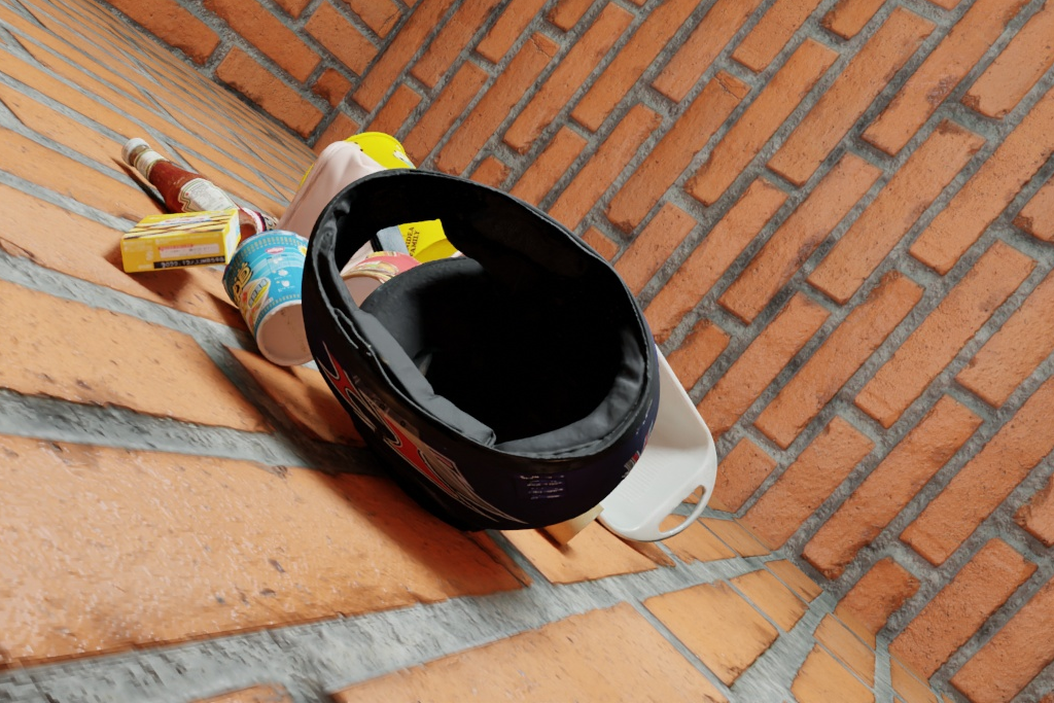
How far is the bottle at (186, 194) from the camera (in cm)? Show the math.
Edges: (126, 142), (267, 229)
Actual size ≈ 19.0 cm
Apparent size = √((267 − 126)² + (229 − 142)²) = 166 px
Focal length ≈ 940 px
Distance from the camera = focal length × actual size / apparent size = 940 × 19.0 / 166 = 107.6 cm
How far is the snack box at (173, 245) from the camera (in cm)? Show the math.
Edges: (120, 246), (240, 235)
Actual size ≈ 10.7 cm
Apparent size = √((240 − 120)² + (246 − 235)²) = 121 px
Distance from the camera = focal length × actual size / apparent size = 940 × 10.7 / 121 = 83.1 cm
